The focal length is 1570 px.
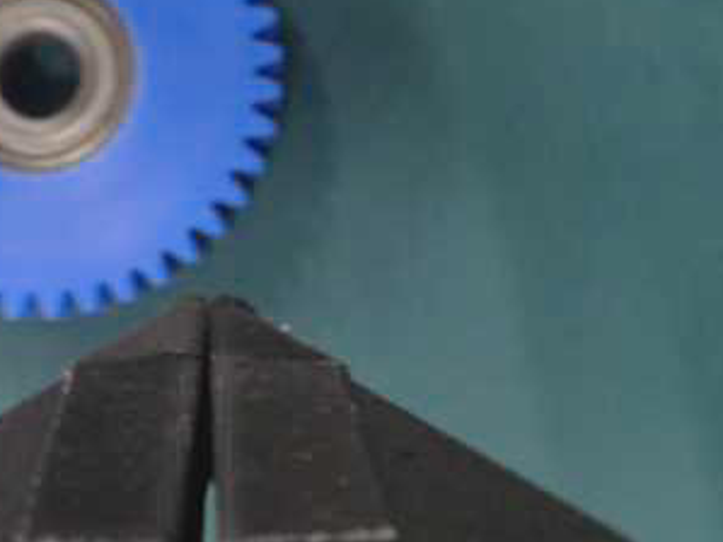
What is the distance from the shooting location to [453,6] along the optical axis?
0.289m

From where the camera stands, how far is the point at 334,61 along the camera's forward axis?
0.288 metres

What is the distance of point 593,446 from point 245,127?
0.086m

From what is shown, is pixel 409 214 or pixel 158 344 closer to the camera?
pixel 158 344

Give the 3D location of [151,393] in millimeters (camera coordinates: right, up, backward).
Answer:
(-17, -10, -129)

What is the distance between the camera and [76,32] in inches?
10.60

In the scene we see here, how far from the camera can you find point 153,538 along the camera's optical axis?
0.102 m

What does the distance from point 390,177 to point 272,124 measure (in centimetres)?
3.0

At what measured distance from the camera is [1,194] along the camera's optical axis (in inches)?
10.38

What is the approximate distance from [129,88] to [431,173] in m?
0.058

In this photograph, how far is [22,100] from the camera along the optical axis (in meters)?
0.276

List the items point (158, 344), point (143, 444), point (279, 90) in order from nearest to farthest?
point (143, 444)
point (158, 344)
point (279, 90)

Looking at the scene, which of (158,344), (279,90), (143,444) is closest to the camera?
(143,444)

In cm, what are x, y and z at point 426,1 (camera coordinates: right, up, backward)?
(1.2, 4.9, -28.9)

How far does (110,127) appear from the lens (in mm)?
269

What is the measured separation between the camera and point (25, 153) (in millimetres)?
267

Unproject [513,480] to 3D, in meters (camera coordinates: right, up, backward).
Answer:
(0.010, -0.013, -0.102)

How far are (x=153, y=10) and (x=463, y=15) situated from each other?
0.192 ft

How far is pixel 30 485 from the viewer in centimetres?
9.9

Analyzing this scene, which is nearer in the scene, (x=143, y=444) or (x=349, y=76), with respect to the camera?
(x=143, y=444)

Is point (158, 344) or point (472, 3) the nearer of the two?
point (158, 344)

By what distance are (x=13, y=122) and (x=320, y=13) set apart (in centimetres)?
6.0

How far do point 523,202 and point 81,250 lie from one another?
8.1cm
